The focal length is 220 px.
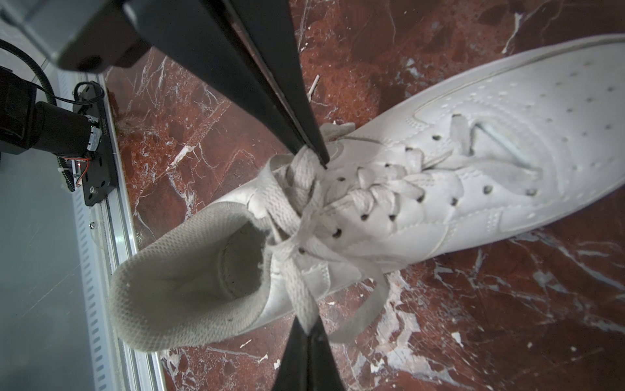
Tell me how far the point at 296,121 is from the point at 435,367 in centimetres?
17.3

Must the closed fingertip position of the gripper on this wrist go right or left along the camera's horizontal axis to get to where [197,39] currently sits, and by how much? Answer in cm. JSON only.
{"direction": "left", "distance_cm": 3.1}

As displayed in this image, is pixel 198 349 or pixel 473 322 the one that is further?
pixel 198 349

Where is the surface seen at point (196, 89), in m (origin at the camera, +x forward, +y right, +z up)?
(0.278, -0.136, 0.128)

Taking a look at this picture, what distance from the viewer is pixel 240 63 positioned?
0.233 ft

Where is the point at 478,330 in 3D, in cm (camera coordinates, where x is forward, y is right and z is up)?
(14.1, 11.1, -8.0)

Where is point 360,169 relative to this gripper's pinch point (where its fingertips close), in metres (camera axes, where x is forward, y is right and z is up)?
(0.007, 0.027, 0.062)

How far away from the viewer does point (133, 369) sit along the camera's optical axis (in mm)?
265

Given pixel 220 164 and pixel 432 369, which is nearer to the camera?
pixel 432 369

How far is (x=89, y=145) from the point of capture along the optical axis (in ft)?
1.093

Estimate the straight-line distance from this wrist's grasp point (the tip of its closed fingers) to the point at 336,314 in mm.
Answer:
95

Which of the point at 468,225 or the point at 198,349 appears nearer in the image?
the point at 468,225

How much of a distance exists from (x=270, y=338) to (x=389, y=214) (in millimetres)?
169

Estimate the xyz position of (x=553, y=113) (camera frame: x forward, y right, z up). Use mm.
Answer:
(91, 103, 32)

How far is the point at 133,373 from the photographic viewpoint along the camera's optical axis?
265 millimetres

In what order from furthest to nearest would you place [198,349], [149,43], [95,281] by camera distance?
1. [95,281]
2. [198,349]
3. [149,43]

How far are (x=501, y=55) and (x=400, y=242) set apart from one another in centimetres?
15.5

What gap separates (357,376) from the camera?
6.53 inches

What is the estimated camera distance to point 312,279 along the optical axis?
0.299ft

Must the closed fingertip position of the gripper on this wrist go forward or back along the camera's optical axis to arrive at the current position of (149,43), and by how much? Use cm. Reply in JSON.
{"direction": "back", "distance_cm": 3.2}

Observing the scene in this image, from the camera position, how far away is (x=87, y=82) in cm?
36.3

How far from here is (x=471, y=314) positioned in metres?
0.143

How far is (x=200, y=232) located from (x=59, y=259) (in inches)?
16.71

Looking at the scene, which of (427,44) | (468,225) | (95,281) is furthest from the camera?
(95,281)

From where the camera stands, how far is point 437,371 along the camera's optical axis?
0.481 ft

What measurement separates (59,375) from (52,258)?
172 millimetres

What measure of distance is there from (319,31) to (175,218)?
0.821ft
